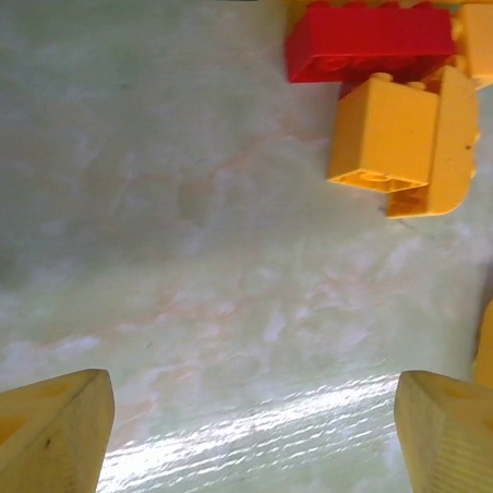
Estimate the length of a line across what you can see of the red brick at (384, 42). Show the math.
Physical size ≈ 7.0 cm
Edge pixels: (286, 42), (453, 42)
Apparent size = 453 - 286 = 167 px
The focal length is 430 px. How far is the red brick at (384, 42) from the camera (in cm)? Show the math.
Distance from the camera = focal length * physical size / apparent size = 430 * 7.0 / 167 = 18.0 cm
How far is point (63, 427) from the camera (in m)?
0.071
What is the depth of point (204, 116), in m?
0.186
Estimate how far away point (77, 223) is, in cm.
17.3
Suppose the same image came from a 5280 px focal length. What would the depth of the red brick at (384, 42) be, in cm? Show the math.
Distance from the camera = focal length * physical size / apparent size = 5280 * 7.0 / 167 = 221.3 cm
